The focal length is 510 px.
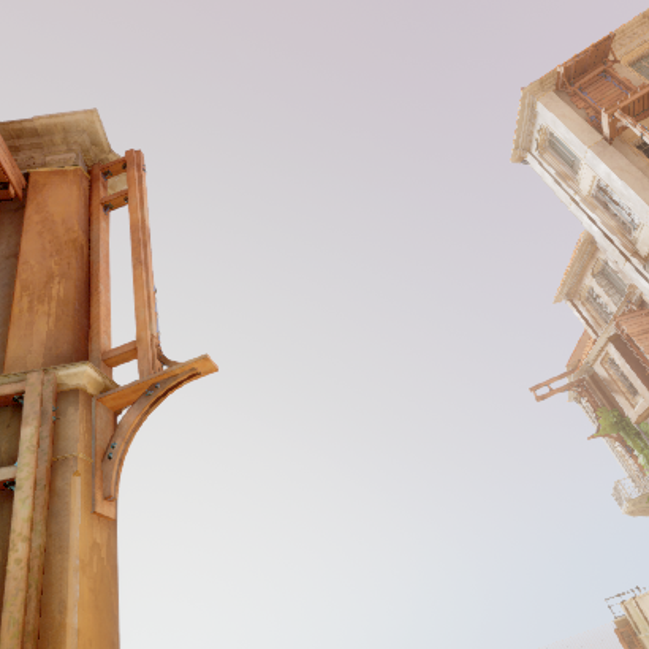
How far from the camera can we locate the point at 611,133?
63.3 feet

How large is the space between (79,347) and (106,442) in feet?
3.97

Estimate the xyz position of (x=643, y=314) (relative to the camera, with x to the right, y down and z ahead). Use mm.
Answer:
(16003, -570, 25397)

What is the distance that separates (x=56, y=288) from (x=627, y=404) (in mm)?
30122

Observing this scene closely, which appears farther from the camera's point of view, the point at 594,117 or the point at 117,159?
the point at 594,117

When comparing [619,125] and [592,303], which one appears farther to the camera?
[592,303]

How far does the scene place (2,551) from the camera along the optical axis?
414 centimetres

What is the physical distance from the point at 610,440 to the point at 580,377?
200 inches

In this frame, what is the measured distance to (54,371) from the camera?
199 inches

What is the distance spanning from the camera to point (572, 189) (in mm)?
22237

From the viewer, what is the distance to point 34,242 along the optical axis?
651 cm

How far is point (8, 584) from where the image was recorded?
3.79m

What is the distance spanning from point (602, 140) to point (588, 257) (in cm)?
995

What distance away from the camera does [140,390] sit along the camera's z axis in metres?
5.34

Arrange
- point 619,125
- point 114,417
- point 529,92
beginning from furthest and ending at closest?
point 529,92 → point 619,125 → point 114,417

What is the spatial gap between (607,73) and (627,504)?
72.5 ft

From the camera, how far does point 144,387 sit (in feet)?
17.5

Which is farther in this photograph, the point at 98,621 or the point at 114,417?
the point at 114,417

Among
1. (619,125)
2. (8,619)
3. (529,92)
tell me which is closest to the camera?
(8,619)

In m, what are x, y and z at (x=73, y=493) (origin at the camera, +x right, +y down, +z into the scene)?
(-2.21, 1.47, 4.49)

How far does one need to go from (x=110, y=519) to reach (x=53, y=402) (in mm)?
1229

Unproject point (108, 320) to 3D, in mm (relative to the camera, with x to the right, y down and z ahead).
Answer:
(-2618, -61, 6141)

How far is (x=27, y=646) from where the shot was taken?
3.62m
